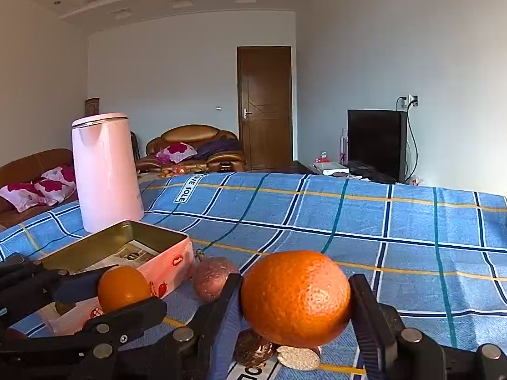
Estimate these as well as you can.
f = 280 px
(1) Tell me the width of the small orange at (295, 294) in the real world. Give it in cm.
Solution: 4.1 cm
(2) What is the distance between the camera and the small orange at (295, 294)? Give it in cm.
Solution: 9.5 cm
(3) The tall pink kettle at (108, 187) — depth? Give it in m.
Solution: 0.424 m
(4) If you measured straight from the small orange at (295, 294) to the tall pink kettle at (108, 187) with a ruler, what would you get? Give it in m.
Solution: 0.477 m
